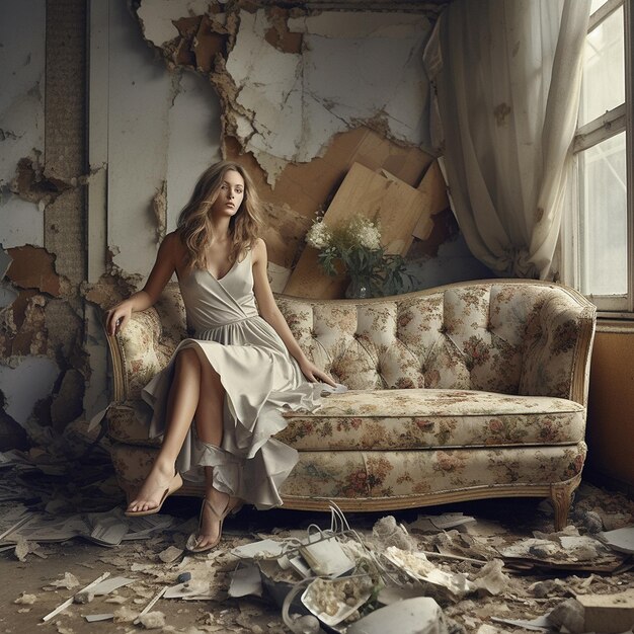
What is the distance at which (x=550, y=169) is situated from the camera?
3273 millimetres

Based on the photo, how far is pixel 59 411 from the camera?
3.84 metres

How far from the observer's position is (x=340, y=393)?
9.12ft

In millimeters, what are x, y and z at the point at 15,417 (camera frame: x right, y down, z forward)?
(-1769, 592, 3826)

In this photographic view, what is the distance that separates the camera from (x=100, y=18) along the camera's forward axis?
380cm

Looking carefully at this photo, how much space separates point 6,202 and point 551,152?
304cm

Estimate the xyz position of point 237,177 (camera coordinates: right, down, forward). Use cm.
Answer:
(-35, -61, 286)

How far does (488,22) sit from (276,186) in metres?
1.49

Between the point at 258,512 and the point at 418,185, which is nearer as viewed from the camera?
the point at 258,512

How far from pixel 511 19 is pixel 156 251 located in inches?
92.1

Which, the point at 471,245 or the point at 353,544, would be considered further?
the point at 471,245

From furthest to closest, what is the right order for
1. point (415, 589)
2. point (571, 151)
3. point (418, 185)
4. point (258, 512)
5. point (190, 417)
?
point (418, 185) → point (571, 151) → point (258, 512) → point (190, 417) → point (415, 589)

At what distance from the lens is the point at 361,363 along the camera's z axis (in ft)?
10.2

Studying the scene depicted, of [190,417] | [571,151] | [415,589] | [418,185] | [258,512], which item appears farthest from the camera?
[418,185]

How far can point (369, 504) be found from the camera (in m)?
2.43

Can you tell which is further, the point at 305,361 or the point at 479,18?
the point at 479,18

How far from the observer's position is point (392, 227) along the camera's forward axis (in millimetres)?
3906

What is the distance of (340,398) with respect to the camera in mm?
2623

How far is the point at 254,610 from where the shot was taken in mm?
1846

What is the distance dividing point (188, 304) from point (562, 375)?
62.7 inches

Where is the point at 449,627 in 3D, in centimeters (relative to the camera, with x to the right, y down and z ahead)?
(34, 80, 168)

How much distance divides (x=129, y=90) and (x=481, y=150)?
6.79 feet

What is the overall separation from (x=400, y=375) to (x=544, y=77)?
1.71 metres
